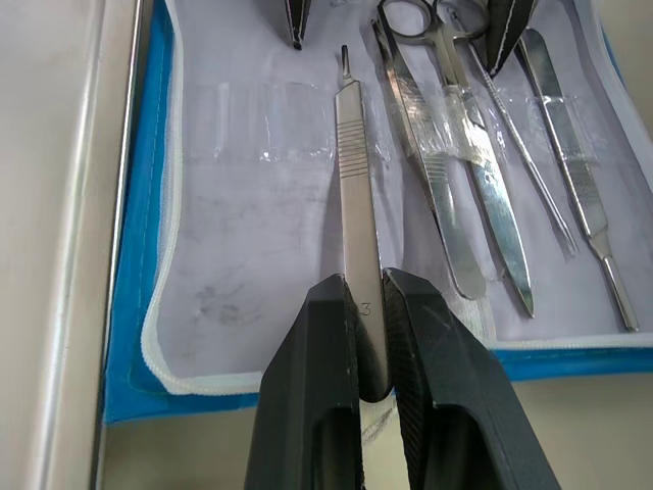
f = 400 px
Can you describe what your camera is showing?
Your two black gripper jaws are around a metal scalpel handle marked with a 3, over an open blue-edged case that holds scissors, tweezers and other metal tools.
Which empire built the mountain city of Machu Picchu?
The Inca Empire built Machu Picchu in the 15th century.
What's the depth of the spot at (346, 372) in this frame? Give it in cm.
Roughly 6.4 centimetres
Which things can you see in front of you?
Scalpel handle, scissors, tweezers, other metal tools, blue-edged case
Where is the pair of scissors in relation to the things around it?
The scissors are on the pale lining of the open case, next to the tweezers and held under a clear plastic strip.
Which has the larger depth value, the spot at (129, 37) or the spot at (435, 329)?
The spot at (129, 37)
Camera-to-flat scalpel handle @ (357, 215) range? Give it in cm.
Roughly 10.8 centimetres
